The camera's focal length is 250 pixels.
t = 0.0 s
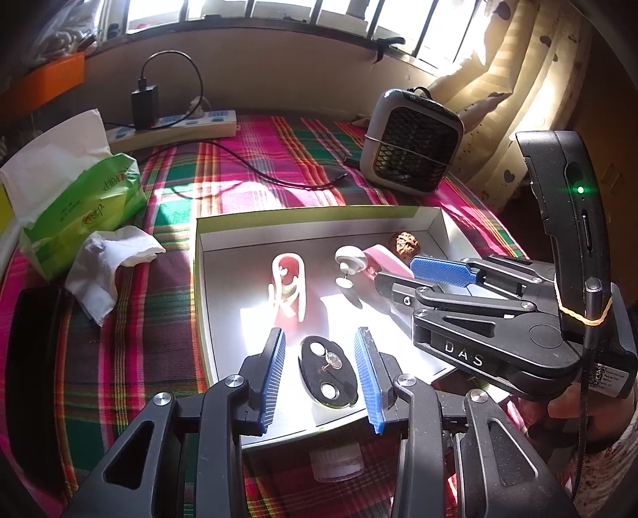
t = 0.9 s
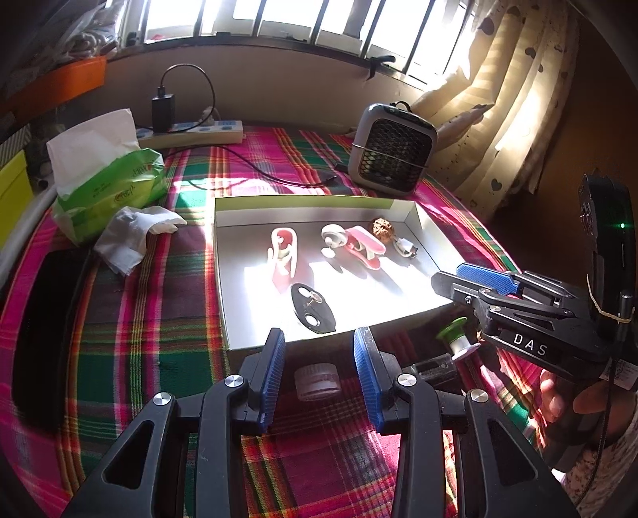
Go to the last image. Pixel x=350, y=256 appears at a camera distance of 9.5 inches.
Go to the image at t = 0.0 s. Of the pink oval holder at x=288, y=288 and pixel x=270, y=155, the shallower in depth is the pink oval holder at x=288, y=288.
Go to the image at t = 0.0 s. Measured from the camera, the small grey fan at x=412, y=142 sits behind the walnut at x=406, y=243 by 1.7 inches.
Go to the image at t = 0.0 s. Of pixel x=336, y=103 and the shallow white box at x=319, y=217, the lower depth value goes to the shallow white box at x=319, y=217.
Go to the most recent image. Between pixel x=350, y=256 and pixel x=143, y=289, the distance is 7.6 inches.
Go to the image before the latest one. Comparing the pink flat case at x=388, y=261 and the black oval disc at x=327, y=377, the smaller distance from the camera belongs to the black oval disc.
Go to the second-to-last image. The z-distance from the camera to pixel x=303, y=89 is 17.0 inches.
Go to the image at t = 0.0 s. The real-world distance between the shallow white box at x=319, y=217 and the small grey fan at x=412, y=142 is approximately 6.5 inches.
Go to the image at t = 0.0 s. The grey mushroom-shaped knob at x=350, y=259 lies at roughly 7.1 inches from the camera.
